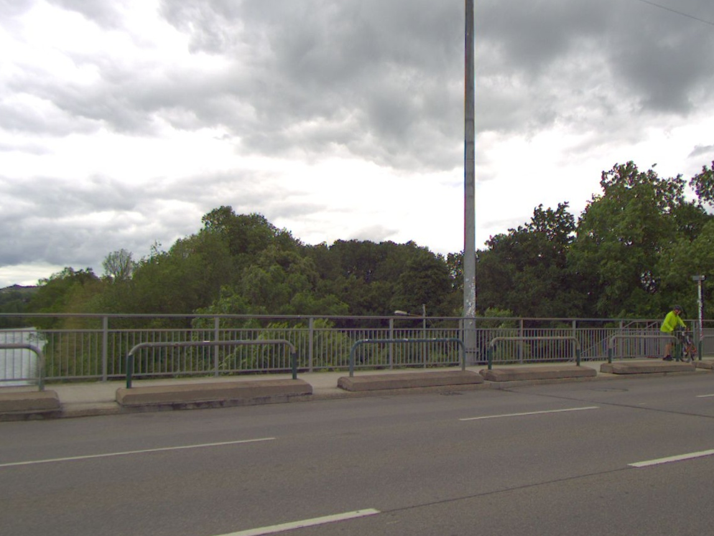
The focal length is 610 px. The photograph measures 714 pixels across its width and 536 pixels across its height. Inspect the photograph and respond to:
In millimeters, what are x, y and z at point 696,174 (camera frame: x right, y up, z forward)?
(29722, 7822, 54225)

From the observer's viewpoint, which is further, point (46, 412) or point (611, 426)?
point (46, 412)

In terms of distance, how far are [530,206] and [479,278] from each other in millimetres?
7953

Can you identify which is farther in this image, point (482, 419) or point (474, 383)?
point (474, 383)

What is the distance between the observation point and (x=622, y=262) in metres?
44.7

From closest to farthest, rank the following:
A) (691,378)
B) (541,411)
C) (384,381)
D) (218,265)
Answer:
(541,411) → (384,381) → (691,378) → (218,265)

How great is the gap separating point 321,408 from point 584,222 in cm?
4369

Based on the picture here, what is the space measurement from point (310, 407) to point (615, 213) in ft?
140

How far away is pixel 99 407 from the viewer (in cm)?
913

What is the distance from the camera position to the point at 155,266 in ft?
168

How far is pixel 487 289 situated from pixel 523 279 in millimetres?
3527

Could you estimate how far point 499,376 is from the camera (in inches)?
530

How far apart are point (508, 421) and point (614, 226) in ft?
136

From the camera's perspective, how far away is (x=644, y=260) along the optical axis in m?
44.8

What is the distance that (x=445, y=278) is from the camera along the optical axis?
68523 mm

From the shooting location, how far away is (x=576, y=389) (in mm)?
11763

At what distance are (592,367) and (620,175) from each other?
38.0 metres

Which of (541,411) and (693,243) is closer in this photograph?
(541,411)

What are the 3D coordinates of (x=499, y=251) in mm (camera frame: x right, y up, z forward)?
(12009, 1326, 51639)

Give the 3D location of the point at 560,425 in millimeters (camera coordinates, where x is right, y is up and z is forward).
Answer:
(2568, -1914, 7630)

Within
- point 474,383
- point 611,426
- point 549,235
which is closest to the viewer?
point 611,426

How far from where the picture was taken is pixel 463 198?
1770 cm

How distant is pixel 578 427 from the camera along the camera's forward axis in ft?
24.9
